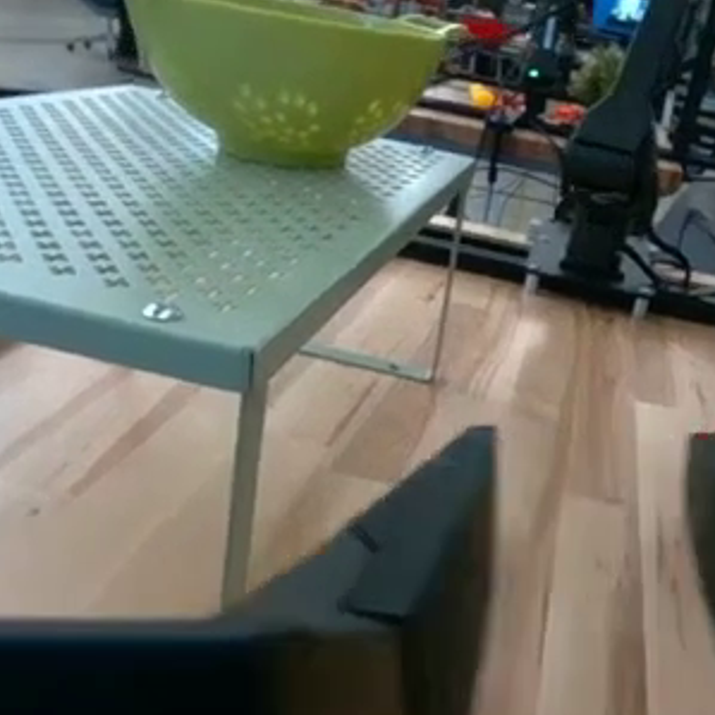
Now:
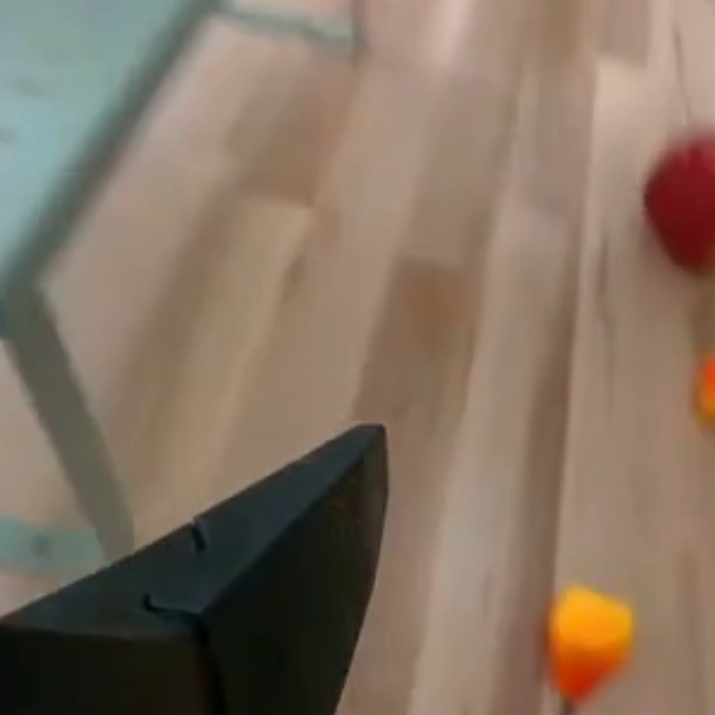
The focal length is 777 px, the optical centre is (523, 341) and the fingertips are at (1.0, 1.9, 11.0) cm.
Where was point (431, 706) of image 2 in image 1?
out of view
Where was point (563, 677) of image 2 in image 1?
out of view
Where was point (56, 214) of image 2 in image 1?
[291, 329]
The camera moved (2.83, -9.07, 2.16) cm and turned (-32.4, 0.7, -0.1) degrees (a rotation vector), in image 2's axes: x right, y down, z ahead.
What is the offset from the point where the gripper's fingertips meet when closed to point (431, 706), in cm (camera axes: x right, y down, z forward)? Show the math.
Same point in image 1: out of view, so can't triangulate
Depth by eye ≈ 25.4 cm
Right of the camera = (x - centre x) × depth / focal length = (431 - 523) × 25.4 / 777 = -3.0 cm
Down from the camera = (y - centre y) × depth / focal length = (706 - 341) × 25.4 / 777 = 11.9 cm
Offset = (right, down, depth) - fingertips = (-3.0, 11.9, 25.4) - (1.0, 1.9, 11.0) = (-4.0, 10.0, 14.4) cm
Would the fingertips close on that exact spot? no
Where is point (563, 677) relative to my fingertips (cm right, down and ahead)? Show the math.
Same point in image 1: out of view, so can't triangulate
Depth by eye ≈ 25.9 cm
Right of the camera = (x - centre x) × depth / focal length = (563 - 523) × 25.9 / 777 = 1.3 cm
Down from the camera = (y - centre y) × depth / focal length = (677 - 341) × 25.9 / 777 = 11.2 cm
Offset = (right, down, depth) - fingertips = (1.3, 11.2, 25.9) - (1.0, 1.9, 11.0) = (0.3, 9.3, 14.9) cm
Would the fingertips close on that exact spot? no
